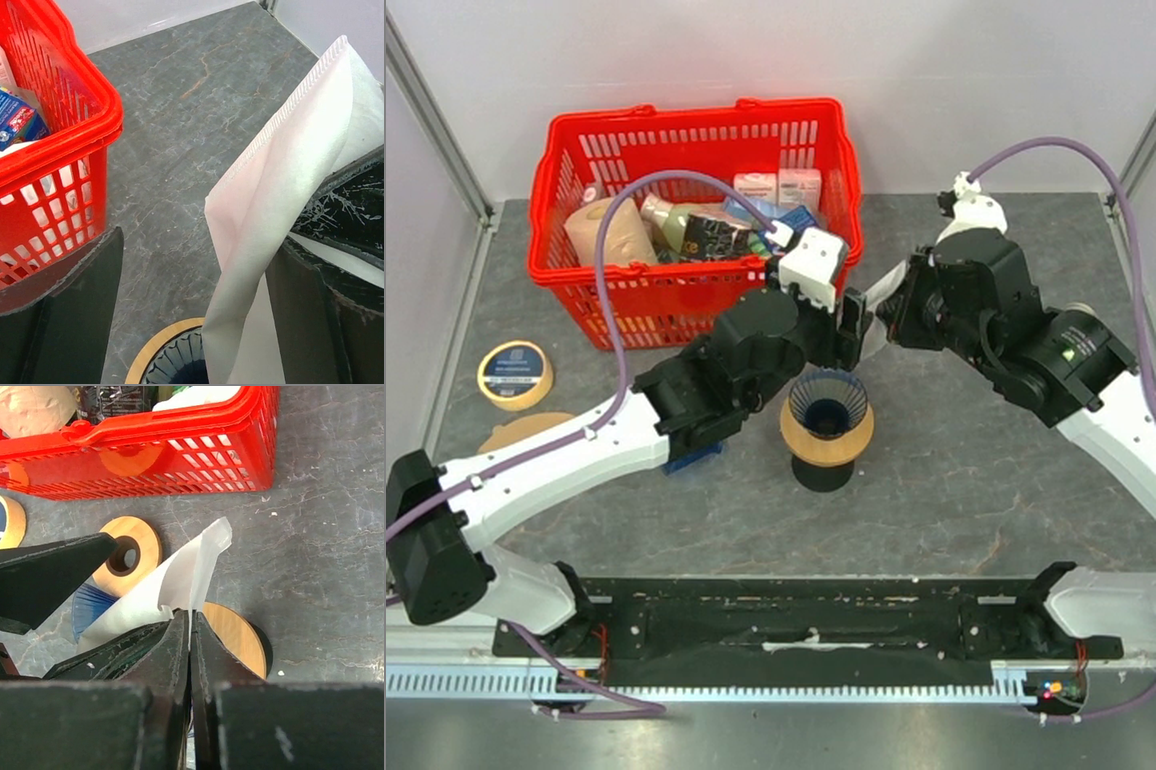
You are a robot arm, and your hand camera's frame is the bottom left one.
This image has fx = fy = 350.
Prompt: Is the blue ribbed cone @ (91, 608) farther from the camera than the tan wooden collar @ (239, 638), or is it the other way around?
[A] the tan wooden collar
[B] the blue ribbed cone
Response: B

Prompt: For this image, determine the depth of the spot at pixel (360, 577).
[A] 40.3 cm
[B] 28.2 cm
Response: A

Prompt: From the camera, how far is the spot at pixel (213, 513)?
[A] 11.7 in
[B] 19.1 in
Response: B

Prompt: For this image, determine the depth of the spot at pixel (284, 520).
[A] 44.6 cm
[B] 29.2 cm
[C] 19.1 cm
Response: A

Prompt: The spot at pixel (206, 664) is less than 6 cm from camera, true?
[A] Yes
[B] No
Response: B

